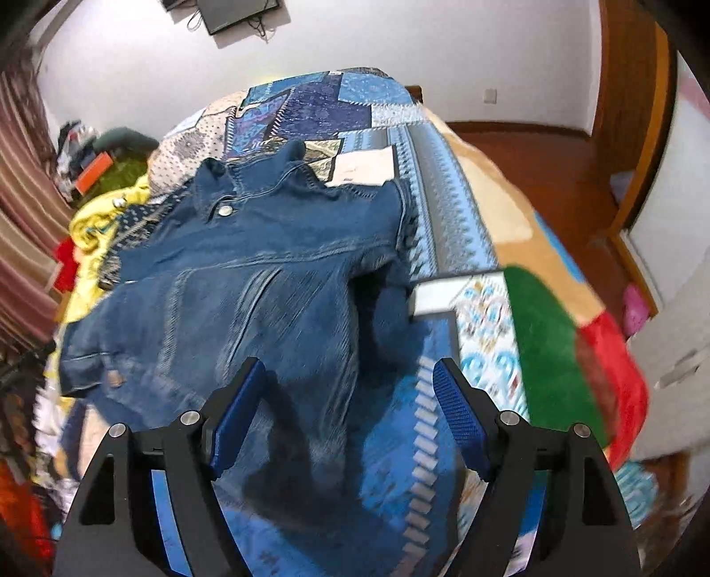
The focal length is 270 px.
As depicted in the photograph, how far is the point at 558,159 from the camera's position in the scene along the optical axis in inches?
43.79

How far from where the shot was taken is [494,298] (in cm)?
19.3

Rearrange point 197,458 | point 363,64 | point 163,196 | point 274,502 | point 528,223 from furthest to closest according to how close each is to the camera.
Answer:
point 363,64 > point 163,196 > point 528,223 > point 274,502 > point 197,458

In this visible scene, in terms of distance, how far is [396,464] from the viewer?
0.14 metres

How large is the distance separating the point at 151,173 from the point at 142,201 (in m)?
0.09

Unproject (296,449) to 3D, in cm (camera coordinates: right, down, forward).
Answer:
(-2.5, 7.8, 12.0)

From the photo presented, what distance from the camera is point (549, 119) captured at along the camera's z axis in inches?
47.02

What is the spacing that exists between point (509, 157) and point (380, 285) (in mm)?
1548

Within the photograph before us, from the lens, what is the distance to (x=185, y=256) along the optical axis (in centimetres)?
31.1

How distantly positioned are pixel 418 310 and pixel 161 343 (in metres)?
0.19

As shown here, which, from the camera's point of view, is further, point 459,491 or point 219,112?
point 219,112

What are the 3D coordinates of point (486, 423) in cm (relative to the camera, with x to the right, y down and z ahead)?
(4.2, 3.9, 6.7)

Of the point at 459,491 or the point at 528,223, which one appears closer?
the point at 459,491

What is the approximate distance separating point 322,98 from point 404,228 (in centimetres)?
52.5

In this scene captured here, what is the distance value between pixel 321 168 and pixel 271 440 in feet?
1.26

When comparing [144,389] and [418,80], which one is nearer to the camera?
[144,389]

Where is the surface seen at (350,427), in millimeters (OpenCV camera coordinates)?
(3, 81, 153)

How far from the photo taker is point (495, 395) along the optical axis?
0.501ft

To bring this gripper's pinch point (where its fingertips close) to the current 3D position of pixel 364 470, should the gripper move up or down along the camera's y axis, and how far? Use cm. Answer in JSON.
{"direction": "down", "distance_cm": 6.5}

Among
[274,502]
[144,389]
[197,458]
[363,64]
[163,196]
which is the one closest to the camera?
[197,458]

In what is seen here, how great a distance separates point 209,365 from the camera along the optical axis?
0.14 meters

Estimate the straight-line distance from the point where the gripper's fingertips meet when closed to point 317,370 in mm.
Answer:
15

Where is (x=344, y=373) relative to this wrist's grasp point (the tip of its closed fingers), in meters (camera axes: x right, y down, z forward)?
(-0.002, 0.003, 0.001)

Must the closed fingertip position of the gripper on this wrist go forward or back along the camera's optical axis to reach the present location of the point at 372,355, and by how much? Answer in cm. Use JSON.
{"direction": "forward", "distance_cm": 3.6}

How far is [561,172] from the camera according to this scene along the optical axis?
1.05m

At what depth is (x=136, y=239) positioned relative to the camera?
0.44 meters
